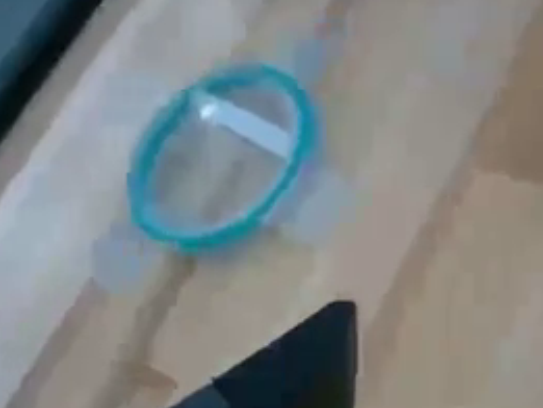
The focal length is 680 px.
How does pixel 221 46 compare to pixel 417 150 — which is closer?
pixel 417 150

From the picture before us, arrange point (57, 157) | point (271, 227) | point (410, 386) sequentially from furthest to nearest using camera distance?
point (57, 157) → point (271, 227) → point (410, 386)

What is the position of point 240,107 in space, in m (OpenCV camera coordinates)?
(-0.014, -0.050, 0.360)

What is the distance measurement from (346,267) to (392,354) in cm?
4.5

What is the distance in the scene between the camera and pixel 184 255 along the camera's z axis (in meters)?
0.333

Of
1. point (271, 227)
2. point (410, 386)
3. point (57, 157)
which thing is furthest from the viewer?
point (57, 157)

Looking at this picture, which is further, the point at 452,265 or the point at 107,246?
the point at 107,246

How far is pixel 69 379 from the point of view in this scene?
1.081 ft

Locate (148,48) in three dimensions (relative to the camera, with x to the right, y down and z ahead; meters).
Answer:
(-0.071, -0.093, 0.428)

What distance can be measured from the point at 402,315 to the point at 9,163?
0.274 m

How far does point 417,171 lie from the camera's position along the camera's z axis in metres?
0.292

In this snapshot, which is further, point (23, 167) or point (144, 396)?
point (23, 167)

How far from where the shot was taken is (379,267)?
0.278m

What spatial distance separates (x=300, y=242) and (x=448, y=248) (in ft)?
0.226

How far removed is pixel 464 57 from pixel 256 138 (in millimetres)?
109

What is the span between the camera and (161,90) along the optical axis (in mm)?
402

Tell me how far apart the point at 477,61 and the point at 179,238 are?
0.162 metres

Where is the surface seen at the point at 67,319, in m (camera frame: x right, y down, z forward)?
(-0.096, 0.056, 0.349)

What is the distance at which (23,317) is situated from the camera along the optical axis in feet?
1.193

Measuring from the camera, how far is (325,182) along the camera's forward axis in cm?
31.3

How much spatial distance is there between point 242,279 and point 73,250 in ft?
0.351

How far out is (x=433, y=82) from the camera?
31.3 centimetres

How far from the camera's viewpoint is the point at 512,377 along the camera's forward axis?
0.750ft
